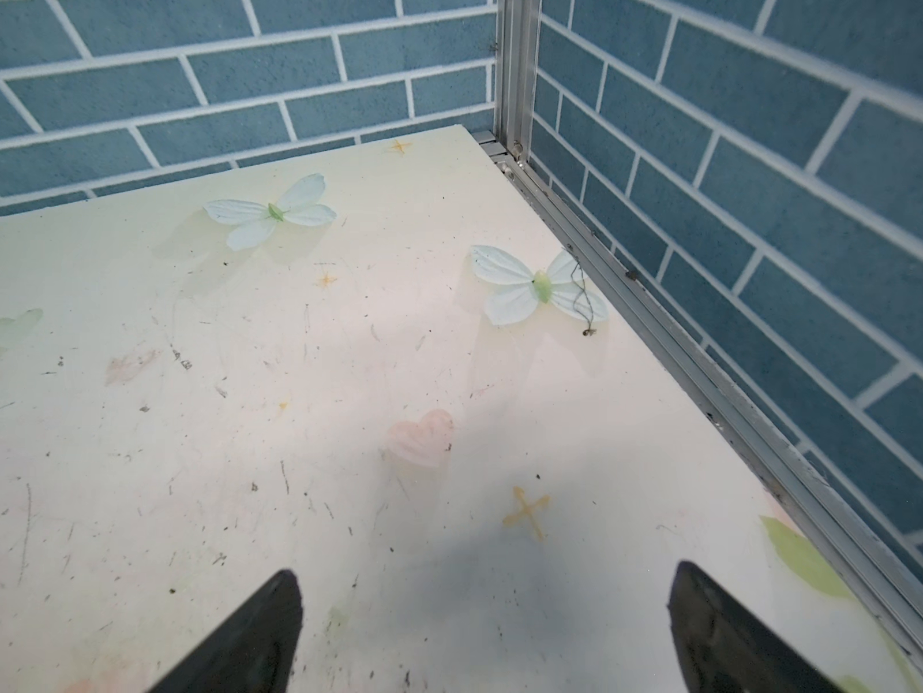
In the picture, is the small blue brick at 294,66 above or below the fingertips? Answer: above
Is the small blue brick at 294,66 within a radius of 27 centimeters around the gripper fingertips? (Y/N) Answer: N
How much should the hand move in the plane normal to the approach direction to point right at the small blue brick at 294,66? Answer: left 16.5 centimeters; up 15.4 centimeters
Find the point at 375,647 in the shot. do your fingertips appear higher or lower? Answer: higher
